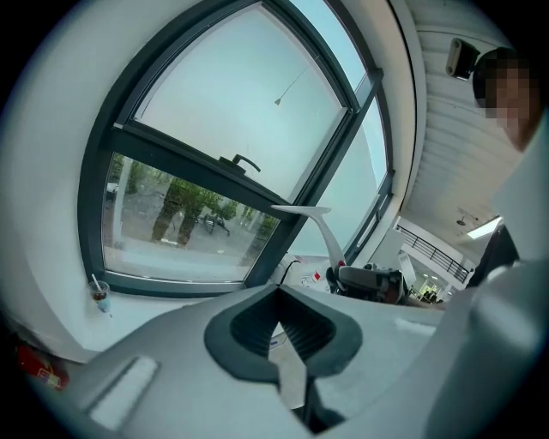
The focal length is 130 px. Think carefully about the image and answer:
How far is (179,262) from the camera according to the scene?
58.8 cm

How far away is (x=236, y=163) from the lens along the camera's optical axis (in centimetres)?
48.6

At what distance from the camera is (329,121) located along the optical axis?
0.68m

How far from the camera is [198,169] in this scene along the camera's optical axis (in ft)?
1.31

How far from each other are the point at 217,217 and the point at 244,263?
413mm

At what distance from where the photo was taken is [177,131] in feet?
1.10

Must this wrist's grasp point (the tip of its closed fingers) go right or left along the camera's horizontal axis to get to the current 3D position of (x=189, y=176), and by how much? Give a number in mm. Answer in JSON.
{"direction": "left", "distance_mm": 316}

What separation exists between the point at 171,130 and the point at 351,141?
0.97m

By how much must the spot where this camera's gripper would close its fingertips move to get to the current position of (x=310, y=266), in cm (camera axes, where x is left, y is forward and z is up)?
(-37.4, 127.3, -48.6)

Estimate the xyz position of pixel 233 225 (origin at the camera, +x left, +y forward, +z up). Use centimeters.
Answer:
(23.6, 69.4, -4.0)

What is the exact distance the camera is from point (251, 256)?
87.7 centimetres

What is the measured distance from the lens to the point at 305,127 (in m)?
0.61

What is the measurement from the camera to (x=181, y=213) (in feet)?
1.67

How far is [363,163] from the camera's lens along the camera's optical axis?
1.16 m

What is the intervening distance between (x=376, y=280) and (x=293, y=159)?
66.6cm

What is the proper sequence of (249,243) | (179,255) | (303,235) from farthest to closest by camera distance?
(303,235), (249,243), (179,255)

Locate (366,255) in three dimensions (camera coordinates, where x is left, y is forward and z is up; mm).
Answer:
(-1986, 2441, -802)

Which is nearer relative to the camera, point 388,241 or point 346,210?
point 346,210

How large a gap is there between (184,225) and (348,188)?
53.36 inches

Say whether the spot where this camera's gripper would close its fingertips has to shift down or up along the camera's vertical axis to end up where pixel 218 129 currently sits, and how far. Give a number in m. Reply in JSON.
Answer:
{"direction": "up", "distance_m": 0.400}

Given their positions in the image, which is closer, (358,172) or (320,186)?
(320,186)

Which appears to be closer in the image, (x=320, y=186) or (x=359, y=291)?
(x=359, y=291)

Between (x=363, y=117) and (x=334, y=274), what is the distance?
1093mm

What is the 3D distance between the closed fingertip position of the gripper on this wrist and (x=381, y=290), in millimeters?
176

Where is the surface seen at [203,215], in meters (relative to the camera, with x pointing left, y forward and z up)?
(0.349, 0.573, 0.015)

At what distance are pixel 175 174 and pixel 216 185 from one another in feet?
0.51

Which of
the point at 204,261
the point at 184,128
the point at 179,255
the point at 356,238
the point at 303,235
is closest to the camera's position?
the point at 184,128
